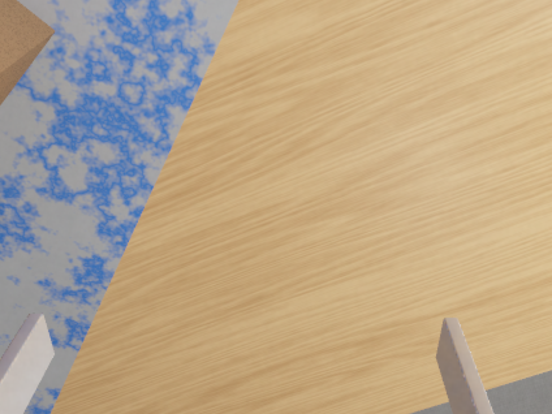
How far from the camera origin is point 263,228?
1.060 ft

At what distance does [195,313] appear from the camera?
0.357m

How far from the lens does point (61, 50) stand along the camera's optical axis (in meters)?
0.266

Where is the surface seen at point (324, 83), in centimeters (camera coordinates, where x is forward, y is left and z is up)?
(27.7, -2.5, 6.3)

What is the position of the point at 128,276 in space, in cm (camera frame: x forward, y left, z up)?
(34.0, 9.1, -4.3)

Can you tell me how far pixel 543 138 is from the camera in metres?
0.295

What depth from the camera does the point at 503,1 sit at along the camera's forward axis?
0.257 m

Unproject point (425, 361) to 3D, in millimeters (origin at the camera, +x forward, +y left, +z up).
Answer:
(386, -108, -112)

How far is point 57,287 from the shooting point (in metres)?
0.343

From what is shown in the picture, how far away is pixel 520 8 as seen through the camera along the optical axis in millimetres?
258

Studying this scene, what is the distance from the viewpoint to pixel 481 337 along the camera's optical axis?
14.78 inches

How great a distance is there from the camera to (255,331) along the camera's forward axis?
0.367 metres
